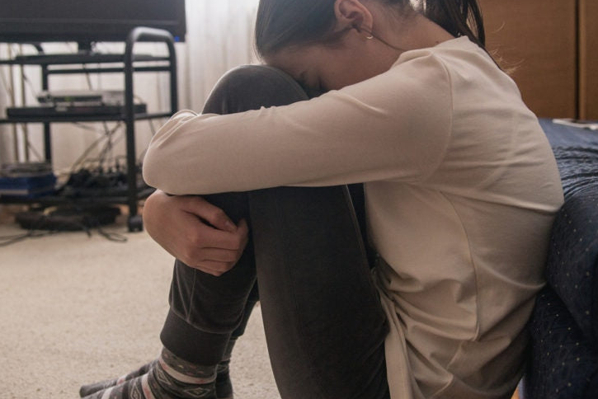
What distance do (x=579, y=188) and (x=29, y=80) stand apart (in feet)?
8.95

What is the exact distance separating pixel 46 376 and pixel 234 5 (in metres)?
2.17

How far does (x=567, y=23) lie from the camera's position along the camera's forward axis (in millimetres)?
2360

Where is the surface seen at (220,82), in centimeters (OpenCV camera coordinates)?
(-9, -14, 85)

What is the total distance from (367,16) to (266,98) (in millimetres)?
150

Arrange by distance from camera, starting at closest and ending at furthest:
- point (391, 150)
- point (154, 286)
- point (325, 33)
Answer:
point (391, 150) → point (325, 33) → point (154, 286)

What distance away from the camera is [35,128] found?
3168 mm

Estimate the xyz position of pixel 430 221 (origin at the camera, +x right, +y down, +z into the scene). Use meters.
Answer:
(0.14, 0.02, 0.77)

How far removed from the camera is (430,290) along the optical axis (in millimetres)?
781

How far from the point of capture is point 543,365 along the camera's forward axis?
69cm

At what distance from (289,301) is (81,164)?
2.69 m

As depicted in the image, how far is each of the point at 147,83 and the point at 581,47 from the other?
6.03 feet

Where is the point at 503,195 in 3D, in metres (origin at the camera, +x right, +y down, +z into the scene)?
(0.21, 0.00, 0.74)

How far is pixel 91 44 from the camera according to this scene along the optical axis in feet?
8.78

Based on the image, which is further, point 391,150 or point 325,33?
point 325,33

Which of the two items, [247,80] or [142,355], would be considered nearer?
[247,80]

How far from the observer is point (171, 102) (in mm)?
2786

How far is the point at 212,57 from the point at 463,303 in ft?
8.39

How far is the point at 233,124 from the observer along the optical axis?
757 millimetres

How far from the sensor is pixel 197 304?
89cm

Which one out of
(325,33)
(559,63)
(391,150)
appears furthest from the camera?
(559,63)

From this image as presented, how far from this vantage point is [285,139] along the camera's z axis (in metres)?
0.72

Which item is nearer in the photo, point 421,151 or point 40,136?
point 421,151
